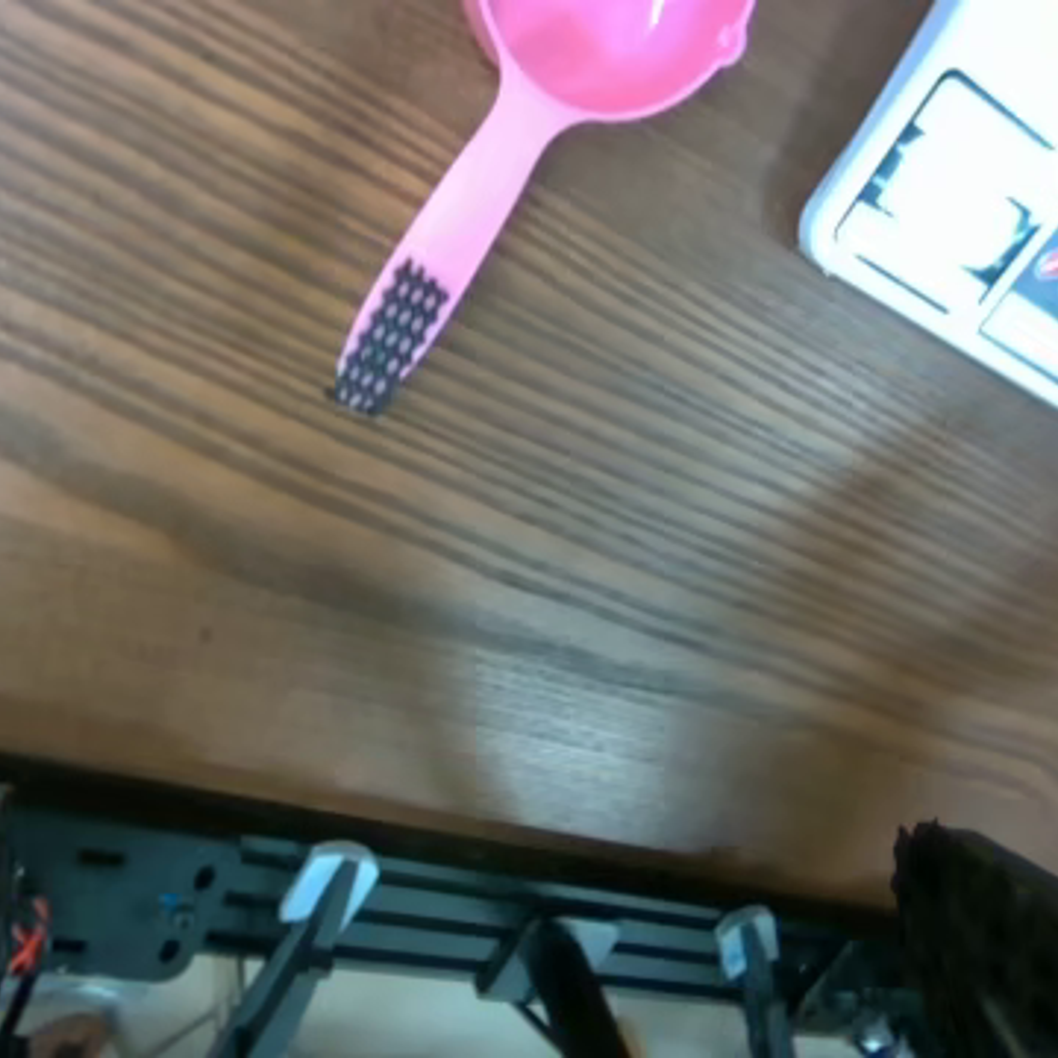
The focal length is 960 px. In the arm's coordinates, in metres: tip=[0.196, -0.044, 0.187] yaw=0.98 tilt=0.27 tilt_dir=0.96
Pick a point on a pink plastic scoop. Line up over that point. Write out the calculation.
Pink plastic scoop: pixel (603, 60)
Spot straight below the gripper: (281, 339)
Gap right in the picture ≈ 0.089 m
Gap up in the picture ≈ 0.073 m
Picture right, in the arm's axes = (cos(yaw), sin(yaw)) = (cos(0.98), sin(0.98)) = (0.557, 0.830)
Picture up, in the arm's axes = (-sin(yaw), cos(yaw)) = (-0.830, 0.557)
Move = gap right × picture right + gap up × picture up = 0.089 × (0.557, 0.830) + 0.073 × (-0.830, 0.557) = (-0.011, 0.115) m
Target = tip + move = (0.196, -0.044) + (-0.011, 0.115) = (0.185, 0.071) m
Distance to move = √((-0.011)² + 0.115²) = 0.116 m
Lined up to begin with (within 0.02 m)? 0.116 ≥ 0.02, so no
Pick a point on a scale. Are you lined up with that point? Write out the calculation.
Scale: pixel (1035, 207)
Spot straight below the gripper: (281, 339)
Gap right in the picture ≈ 0.233 m
Gap up in the picture ≈ 0.033 m
Picture right, in the arm's axes = (cos(yaw), sin(yaw)) = (cos(0.98), sin(0.98)) = (0.557, 0.830)
Picture up, in the arm's axes = (-sin(yaw), cos(yaw)) = (-0.830, 0.557)
Move = gap right × picture right + gap up × picture up = 0.233 × (0.557, 0.830) + 0.033 × (-0.830, 0.557) = (0.102, 0.212) m
Target = tip + move = (0.196, -0.044) + (0.102, 0.212) = (0.298, 0.168) m
Distance to move = √(0.102² + 0.212²) = 0.235 m
Lined up (within 0.02 m)? 0.235 ≥ 0.02, so no
